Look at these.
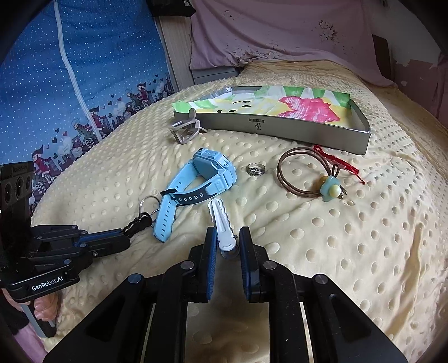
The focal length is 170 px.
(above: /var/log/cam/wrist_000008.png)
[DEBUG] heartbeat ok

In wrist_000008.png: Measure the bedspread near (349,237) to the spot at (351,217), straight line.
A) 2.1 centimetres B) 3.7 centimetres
A) 2.1 centimetres

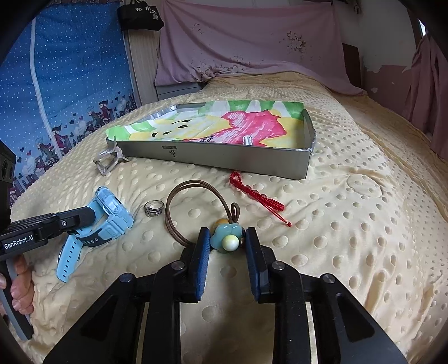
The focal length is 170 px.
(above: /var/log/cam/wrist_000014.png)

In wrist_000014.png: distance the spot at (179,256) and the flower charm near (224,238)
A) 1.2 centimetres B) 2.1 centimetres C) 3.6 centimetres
C) 3.6 centimetres

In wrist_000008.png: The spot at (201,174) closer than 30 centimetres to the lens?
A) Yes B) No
A) Yes

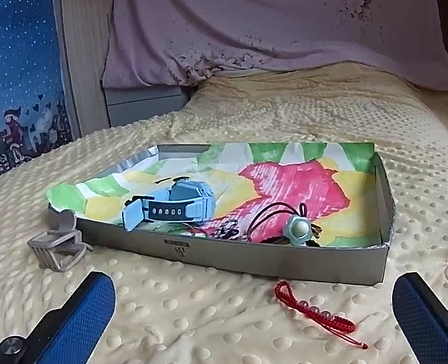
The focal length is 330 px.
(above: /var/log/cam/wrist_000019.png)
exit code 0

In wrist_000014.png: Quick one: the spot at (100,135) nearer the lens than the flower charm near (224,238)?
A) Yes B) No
B) No

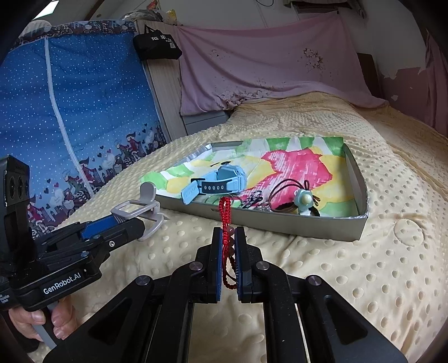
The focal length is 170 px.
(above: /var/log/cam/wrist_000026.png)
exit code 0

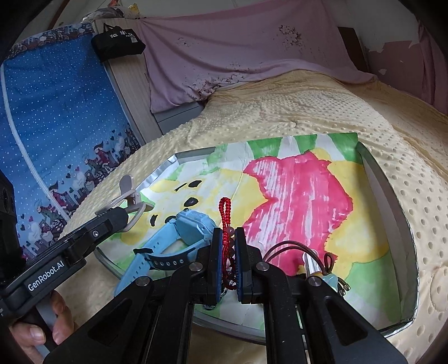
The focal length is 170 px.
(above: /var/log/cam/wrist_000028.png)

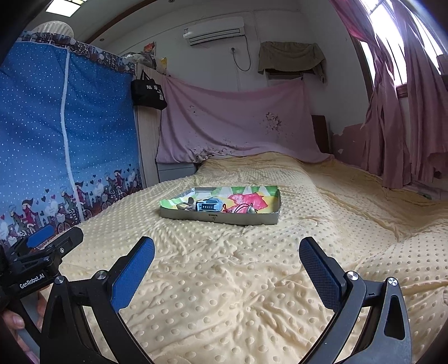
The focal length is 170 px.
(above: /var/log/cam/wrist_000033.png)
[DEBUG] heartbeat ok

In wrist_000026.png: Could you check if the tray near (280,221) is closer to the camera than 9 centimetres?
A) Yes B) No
B) No

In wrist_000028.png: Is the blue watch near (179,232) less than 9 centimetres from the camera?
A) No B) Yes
A) No

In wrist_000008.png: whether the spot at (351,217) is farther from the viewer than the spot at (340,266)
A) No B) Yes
B) Yes

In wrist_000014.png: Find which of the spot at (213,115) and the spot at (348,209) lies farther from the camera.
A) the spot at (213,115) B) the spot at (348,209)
A) the spot at (213,115)

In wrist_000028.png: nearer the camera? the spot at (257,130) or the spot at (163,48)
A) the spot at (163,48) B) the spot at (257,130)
B) the spot at (257,130)

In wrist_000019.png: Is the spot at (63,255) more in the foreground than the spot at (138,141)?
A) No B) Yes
B) Yes

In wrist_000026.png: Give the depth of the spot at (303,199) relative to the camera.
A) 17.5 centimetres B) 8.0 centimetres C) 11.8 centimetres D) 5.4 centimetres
A) 17.5 centimetres

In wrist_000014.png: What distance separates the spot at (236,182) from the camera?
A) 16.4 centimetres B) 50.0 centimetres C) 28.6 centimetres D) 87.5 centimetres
A) 16.4 centimetres

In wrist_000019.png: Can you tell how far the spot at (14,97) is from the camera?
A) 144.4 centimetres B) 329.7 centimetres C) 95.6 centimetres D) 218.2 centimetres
C) 95.6 centimetres

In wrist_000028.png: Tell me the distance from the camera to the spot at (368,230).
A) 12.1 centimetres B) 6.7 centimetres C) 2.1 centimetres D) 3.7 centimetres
A) 12.1 centimetres

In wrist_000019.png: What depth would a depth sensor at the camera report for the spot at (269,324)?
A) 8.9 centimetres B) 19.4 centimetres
B) 19.4 centimetres

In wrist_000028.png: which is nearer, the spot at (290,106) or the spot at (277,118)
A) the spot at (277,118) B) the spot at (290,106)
A) the spot at (277,118)

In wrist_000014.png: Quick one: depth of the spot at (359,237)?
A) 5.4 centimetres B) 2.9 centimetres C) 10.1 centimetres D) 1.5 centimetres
C) 10.1 centimetres

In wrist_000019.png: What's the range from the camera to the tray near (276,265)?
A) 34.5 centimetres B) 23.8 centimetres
B) 23.8 centimetres

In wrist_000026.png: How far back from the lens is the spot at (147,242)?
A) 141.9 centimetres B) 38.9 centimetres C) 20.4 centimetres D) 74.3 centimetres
C) 20.4 centimetres

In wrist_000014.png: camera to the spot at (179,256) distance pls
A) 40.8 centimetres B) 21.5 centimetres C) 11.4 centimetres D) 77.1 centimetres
C) 11.4 centimetres

